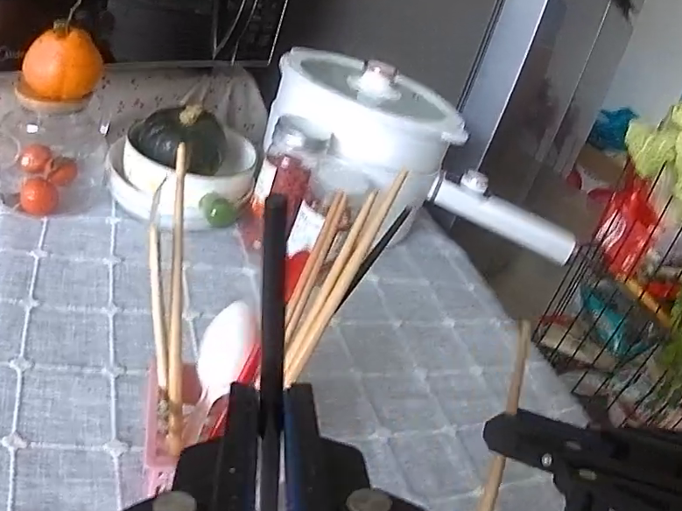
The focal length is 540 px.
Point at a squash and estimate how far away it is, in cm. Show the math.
Position in the image: (193, 126)
Endpoints: (138, 123), (224, 147)
Apparent span = sqrt((224 - 138)^2 + (147 - 123)^2) = 89 px
Real span ≈ 9.8 cm
Distance = focal length * real span / apparent span = 540 * 9.8 / 89 = 59.5 cm
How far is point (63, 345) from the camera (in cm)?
40.8
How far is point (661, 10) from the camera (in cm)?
200.3
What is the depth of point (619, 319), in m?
0.585
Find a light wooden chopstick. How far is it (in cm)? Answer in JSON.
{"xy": [304, 288], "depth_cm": 29.9}
